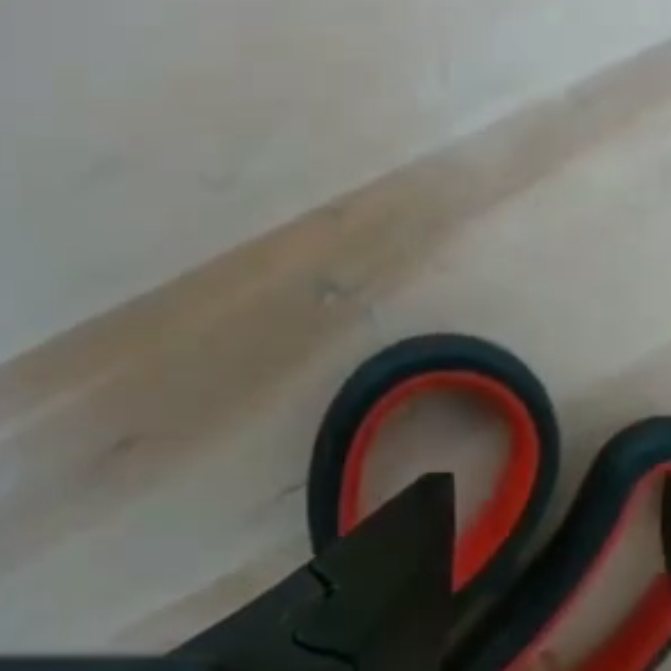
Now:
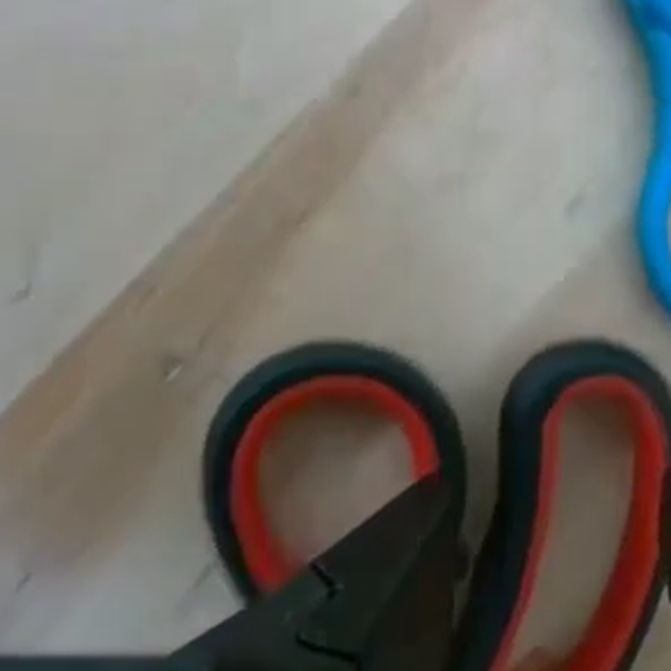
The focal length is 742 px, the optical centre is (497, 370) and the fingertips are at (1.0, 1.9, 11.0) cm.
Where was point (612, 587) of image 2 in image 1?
[635, 623]
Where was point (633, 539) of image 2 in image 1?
[659, 590]
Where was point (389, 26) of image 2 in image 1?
[632, 57]
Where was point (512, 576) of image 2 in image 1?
[563, 590]
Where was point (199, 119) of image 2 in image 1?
[440, 81]
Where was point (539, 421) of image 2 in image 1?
[630, 483]
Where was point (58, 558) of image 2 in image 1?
[158, 437]
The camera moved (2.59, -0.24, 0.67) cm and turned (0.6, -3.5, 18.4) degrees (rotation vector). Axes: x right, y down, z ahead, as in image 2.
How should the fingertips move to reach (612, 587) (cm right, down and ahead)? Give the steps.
In image 1: (635, 623)
Lens distortion: small
With the camera's turn undone = (635, 623) rotated by (-0.6, 3.5, -18.4) degrees = (758, 571)
Disparity in x = 758 - 612 = 146 px
Pixels from centre = 758 - 497 = 261 px
Depth = (focal length * move right - pixels from centre * move ahead) / disparity = (742 * 2.59 - 261 * 0.67) / 146 = (1921.78 - 174.87) / 146 = 1746.91 / 146 = 12.0 cm
Right of the camera = (x - centre x) * depth / focal length = (612 - 497) * 12.0 / 742 = 1.9 cm
Down from the camera = (y - centre y) * depth / focal length = (587 - 370) * 12.0 / 742 = 3.5 cm
Offset = (right, down, depth) - fingertips = (1.9, 3.5, 12.0) - (1.0, 1.9, 11.0) = (0.9, 1.6, 1.0) cm
Between the fingers? no
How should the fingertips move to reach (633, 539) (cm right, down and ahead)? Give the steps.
In image 1: (659, 590)
Lens distortion: small
With the camera's turn undone = (659, 590) rotated by (-0.6, 3.5, -18.4) degrees = (771, 531)
Disparity in x = 771 - 633 = 138 px
Pixels from centre = 771 - 497 = 274 px
Depth = (focal length * move right - pixels from centre * move ahead) / disparity = (742 * 2.59 - 274 * 0.67) / 138 = (1921.78 - 183.58) / 138 = 1738.2 / 138 = 12.6 cm
Right of the camera = (x - centre x) * depth / focal length = (633 - 497) * 12.6 / 742 = 2.3 cm
Down from the camera = (y - centre y) * depth / focal length = (539 - 370) * 12.6 / 742 = 2.9 cm
Offset = (right, down, depth) - fingertips = (2.3, 2.9, 12.6) - (1.0, 1.9, 11.0) = (1.3, 1.0, 1.6) cm
Between the fingers? maybe
